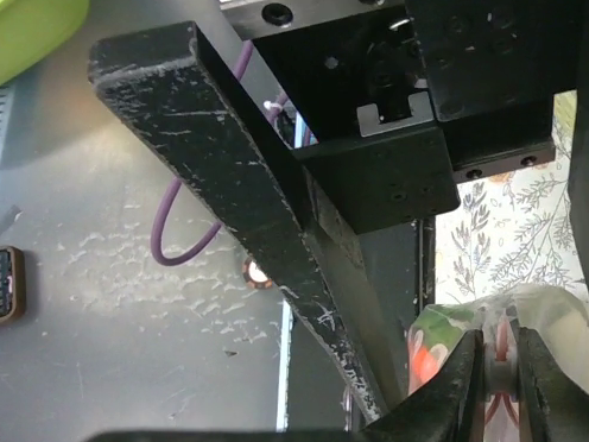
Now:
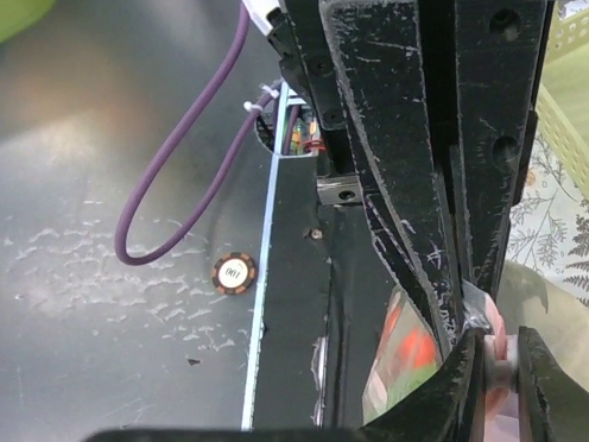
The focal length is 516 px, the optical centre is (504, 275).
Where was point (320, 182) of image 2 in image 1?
moved
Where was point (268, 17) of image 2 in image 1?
hidden
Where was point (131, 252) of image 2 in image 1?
[167, 252]
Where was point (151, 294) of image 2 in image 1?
[189, 290]
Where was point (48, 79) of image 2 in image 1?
[85, 91]
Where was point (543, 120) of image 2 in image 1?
[556, 103]
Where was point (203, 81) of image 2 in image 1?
hidden
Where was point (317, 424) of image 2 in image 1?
[346, 411]
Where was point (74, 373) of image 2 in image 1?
[125, 367]
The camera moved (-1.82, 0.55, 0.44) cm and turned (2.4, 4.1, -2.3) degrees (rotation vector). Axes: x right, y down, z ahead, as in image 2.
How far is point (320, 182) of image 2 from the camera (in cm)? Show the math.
Same point in image 1: it moved, so can't triangulate
Estimated depth ≈ 18.7 cm
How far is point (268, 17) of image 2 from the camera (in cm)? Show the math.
Same point in image 1: hidden, so can't triangulate
Estimated depth ≈ 35.5 cm
